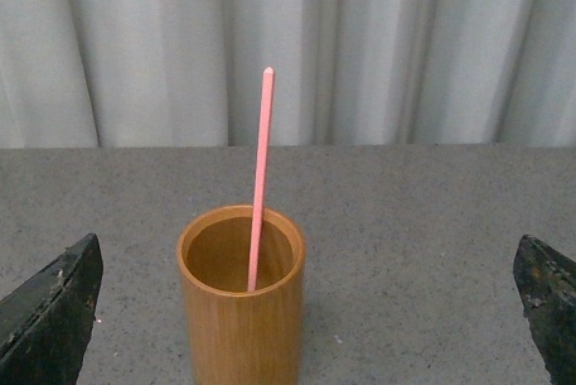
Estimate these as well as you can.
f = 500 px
(1) How far away along the pointing direction is the cup located at [245, 336] from the gripper fingertips? In millimetres, please.
Solution: 122
(2) If I wanted my jaws lined up with the cup located at [245, 336], how far would I slide sideways? In millimetres, please. Count right as positive.
Solution: -16
(3) How far vertically does the cup located at [245, 336] sit from the gripper's forward line, in the gripper's own frame? In millimetres, please. Positive means up.
Solution: -183
